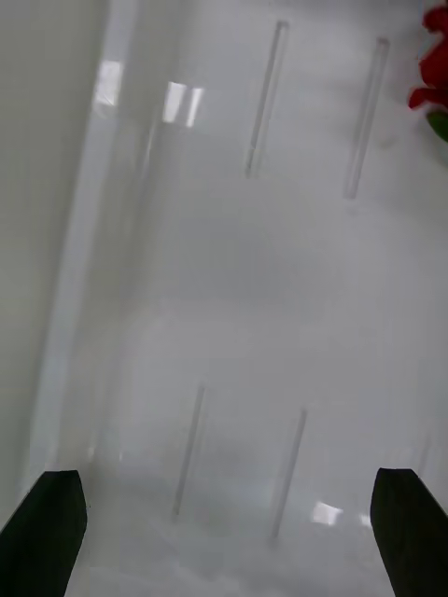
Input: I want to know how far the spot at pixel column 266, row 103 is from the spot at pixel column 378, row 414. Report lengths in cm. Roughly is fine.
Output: 16
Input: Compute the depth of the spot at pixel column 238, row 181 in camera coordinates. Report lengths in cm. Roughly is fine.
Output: 18
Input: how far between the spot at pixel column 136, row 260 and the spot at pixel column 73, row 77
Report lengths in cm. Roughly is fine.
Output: 10
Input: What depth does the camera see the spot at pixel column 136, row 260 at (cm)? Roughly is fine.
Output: 19
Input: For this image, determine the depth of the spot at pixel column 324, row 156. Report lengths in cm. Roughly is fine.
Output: 18
